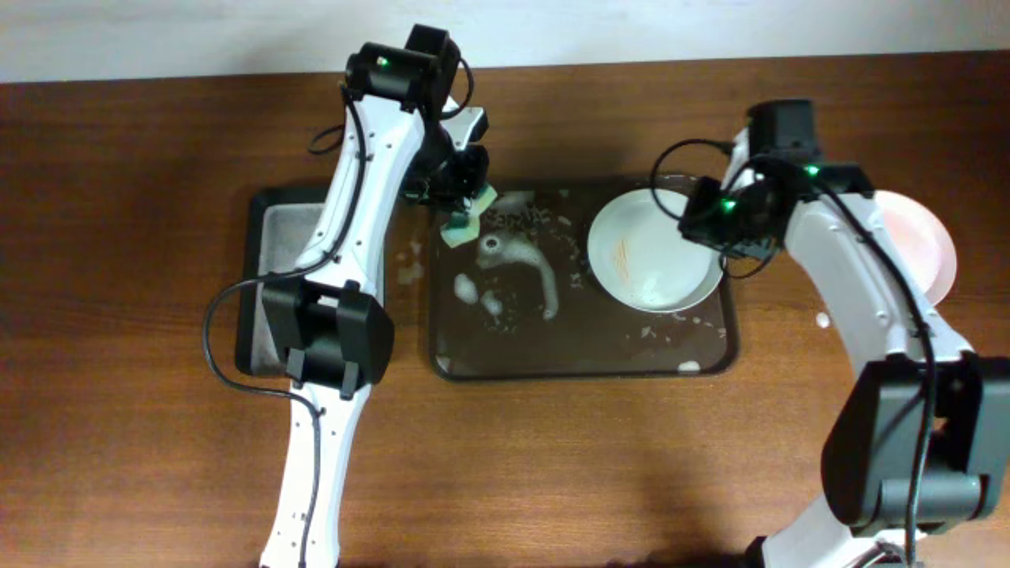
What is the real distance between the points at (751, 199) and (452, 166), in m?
0.314
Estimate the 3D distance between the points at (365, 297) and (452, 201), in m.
0.261
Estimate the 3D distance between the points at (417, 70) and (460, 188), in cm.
17.5
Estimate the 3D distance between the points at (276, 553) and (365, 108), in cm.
41.8
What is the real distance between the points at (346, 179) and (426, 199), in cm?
20.3
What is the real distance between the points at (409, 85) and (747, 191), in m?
0.358
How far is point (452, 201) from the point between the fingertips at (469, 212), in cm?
8.5
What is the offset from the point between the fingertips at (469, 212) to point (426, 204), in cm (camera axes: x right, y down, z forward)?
-4.5, -0.2, -7.3
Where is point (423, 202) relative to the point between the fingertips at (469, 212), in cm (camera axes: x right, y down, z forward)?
-4.9, -0.3, -7.5
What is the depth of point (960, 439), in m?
0.487
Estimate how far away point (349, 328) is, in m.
0.594
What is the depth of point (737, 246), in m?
0.788
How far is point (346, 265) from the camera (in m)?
0.597
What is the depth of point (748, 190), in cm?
73.8
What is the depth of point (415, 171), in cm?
77.4
